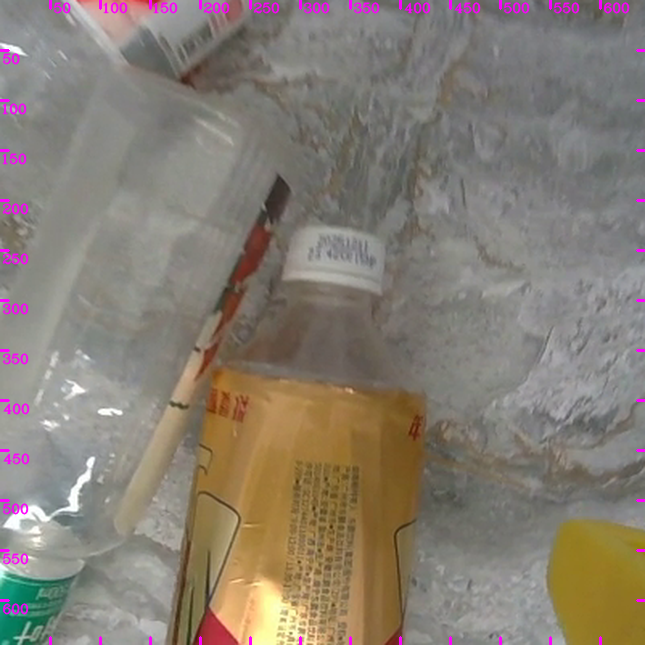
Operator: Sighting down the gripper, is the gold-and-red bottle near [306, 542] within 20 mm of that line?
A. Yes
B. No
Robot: B
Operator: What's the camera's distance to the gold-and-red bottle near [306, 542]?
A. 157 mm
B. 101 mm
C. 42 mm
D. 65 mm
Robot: A
